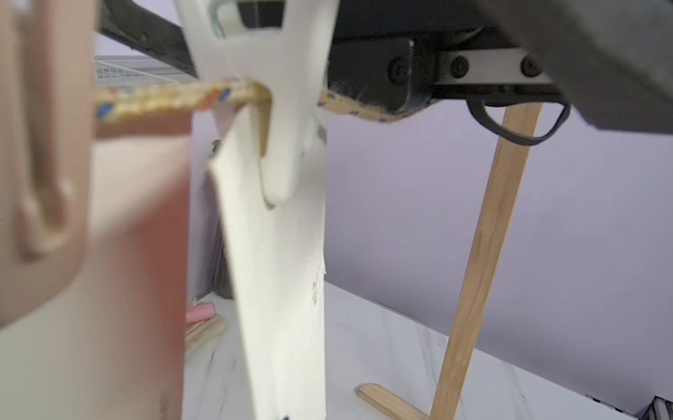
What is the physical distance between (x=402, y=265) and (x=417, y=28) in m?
0.730

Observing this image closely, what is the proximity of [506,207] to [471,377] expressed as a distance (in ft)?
1.200

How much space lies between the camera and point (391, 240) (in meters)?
0.831

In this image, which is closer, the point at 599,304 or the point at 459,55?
the point at 459,55

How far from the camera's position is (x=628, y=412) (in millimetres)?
728

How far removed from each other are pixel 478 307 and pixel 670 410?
473mm

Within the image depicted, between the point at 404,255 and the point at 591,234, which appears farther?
the point at 404,255

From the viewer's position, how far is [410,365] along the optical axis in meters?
0.670

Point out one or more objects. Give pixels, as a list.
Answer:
- white clothespin [280,59]
- string [168,99]

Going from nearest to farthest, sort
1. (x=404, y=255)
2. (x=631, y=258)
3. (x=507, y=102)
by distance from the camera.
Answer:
1. (x=507, y=102)
2. (x=631, y=258)
3. (x=404, y=255)

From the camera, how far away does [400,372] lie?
2.135ft

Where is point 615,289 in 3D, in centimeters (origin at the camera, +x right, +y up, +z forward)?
(43.0, -11.8, 68.9)

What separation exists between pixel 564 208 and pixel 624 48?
0.698 meters

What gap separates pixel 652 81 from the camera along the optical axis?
68 mm

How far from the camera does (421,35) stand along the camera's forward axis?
130mm

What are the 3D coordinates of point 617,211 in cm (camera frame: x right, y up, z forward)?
(41.1, -0.3, 65.8)

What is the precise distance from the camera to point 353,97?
0.142 metres

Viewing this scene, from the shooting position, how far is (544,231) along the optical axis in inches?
27.89
